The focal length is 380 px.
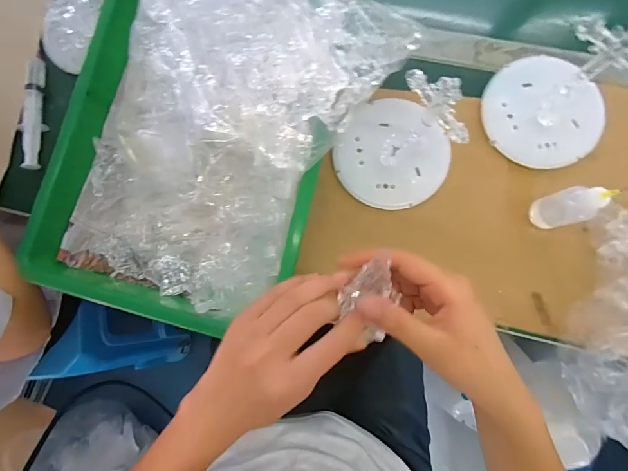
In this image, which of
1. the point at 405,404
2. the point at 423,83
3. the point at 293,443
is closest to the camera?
the point at 423,83

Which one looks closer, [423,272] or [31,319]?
[423,272]

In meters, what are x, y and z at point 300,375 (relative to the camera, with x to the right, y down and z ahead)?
(-0.009, 0.084, 0.227)

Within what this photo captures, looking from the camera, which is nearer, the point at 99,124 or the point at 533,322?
the point at 99,124

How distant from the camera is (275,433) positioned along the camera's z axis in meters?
0.454

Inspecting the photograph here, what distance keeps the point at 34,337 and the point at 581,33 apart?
66.4cm

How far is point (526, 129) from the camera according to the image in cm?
45.6

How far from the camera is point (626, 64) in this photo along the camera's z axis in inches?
15.33

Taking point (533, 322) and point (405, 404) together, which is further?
point (405, 404)

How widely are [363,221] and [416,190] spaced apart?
0.230ft

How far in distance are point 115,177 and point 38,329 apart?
0.204 meters

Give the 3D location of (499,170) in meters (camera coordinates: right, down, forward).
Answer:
(0.207, -0.074, 0.455)

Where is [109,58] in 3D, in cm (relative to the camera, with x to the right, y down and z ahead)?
(-22.5, -19.4, 39.3)

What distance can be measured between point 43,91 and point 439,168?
49.3cm

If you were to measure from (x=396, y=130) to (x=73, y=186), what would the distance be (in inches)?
14.42

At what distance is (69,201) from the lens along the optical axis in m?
0.381

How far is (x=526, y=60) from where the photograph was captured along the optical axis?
461 millimetres

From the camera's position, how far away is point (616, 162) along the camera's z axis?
0.461m

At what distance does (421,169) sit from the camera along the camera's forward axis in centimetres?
45.0

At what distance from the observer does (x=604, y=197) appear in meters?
0.370

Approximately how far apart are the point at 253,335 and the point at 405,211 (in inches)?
10.58

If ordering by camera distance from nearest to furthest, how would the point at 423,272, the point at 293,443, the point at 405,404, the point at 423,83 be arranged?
the point at 423,272
the point at 423,83
the point at 293,443
the point at 405,404

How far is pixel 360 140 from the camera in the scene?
1.492 ft
